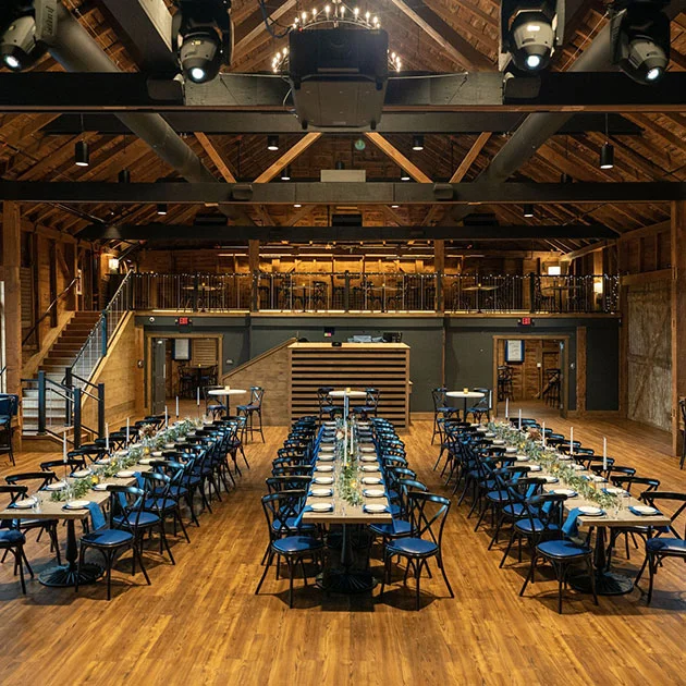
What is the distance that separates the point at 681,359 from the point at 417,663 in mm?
9186

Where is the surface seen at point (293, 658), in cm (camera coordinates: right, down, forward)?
(-36, 230, 472)

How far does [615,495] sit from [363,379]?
9178 mm

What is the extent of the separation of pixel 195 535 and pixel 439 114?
658cm

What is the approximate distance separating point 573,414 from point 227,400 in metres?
9.01

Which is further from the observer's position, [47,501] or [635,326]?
[635,326]

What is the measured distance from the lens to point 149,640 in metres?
4.99

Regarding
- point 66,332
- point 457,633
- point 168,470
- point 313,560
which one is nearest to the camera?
point 457,633

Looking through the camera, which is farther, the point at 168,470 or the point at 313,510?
the point at 168,470

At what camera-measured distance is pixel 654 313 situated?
1495cm

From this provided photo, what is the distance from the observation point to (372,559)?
6.79 meters

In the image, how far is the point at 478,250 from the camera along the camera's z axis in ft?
68.6

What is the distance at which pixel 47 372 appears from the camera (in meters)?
14.9

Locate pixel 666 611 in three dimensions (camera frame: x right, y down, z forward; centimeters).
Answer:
(277, 230, 554)

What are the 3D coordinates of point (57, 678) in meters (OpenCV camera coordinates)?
(-1.95, 2.30, 4.43)

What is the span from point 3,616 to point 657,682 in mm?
5045

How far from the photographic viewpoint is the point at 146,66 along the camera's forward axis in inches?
219

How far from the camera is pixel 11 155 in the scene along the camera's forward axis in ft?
38.5

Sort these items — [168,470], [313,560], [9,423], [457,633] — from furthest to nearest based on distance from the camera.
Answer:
[9,423] → [168,470] → [313,560] → [457,633]

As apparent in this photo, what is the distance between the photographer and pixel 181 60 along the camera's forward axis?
15.2ft

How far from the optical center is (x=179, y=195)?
35.9 feet

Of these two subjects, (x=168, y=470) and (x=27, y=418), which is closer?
(x=168, y=470)

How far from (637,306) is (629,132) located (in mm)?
6554
